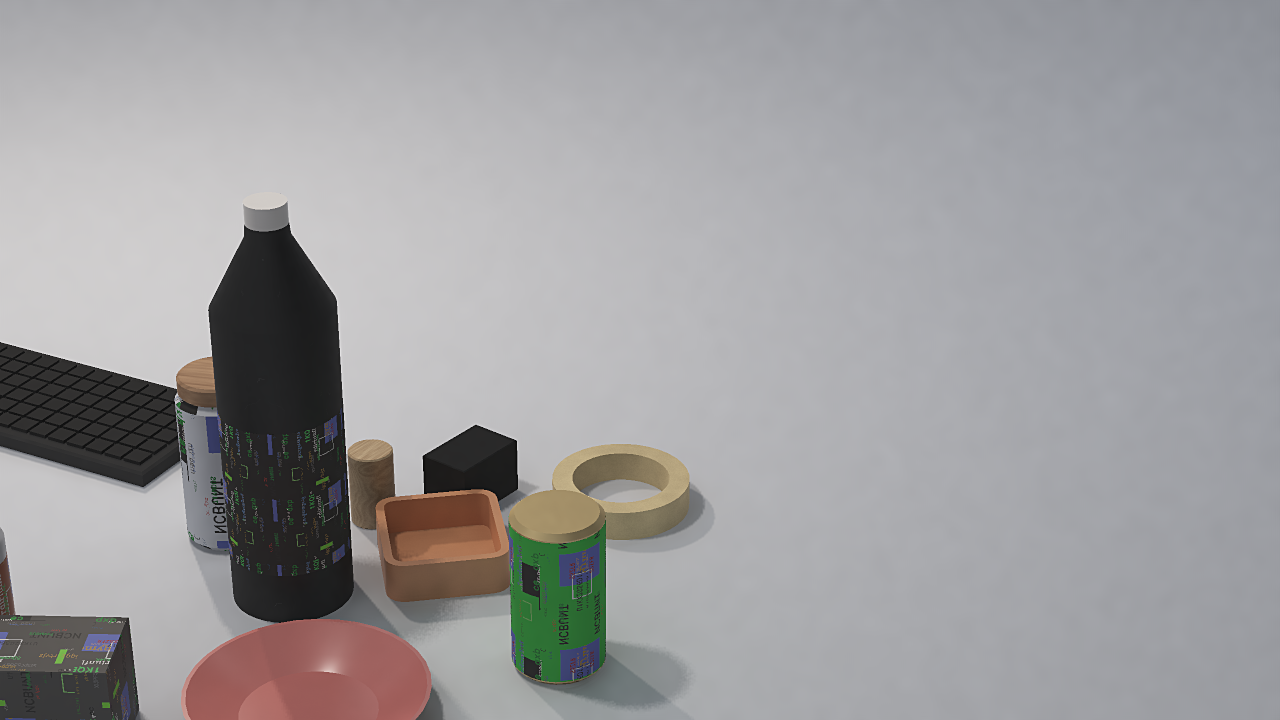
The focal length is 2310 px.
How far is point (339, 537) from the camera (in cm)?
165.5
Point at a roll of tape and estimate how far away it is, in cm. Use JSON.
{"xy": [634, 468], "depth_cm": 183.9}
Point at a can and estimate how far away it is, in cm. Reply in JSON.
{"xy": [558, 586], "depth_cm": 155.4}
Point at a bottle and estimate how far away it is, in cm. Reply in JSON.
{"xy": [281, 424], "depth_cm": 158.7}
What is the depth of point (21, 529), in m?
1.772
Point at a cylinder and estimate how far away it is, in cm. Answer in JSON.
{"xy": [369, 479], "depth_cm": 175.4}
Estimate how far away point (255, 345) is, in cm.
155.9
